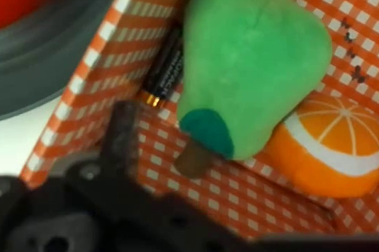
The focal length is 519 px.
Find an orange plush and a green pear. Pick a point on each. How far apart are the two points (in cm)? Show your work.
Orange plush: pixel (333, 146), depth ≈ 23.1 cm
Green pear: pixel (251, 58), depth ≈ 21.4 cm
Difference across the image ≈ 5.5 cm
Depth difference = 23.1 - 21.4 = 1.7 cm
Total distance = sqrt(difference across the image^2 + depth difference^2) = sqrt(5.5^2 + 1.7^2) = 5.8 cm
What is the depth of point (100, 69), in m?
0.184
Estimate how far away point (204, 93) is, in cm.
22.9
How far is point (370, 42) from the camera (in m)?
0.274
